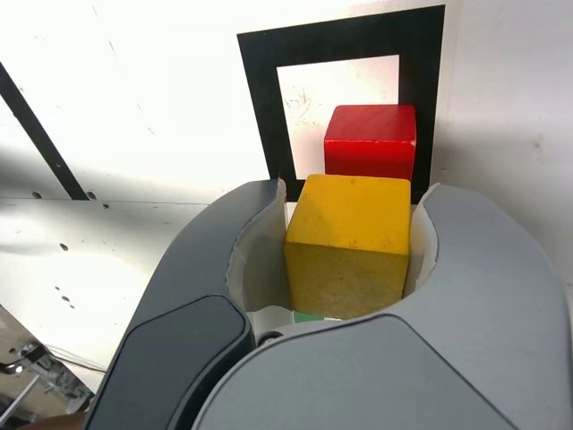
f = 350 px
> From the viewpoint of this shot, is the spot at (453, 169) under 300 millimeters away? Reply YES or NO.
YES
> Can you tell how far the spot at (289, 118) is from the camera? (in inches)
7.9 inches
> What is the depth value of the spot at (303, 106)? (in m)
0.193 meters
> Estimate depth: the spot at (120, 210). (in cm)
29.5 centimeters
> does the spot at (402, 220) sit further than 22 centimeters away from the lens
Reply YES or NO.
NO
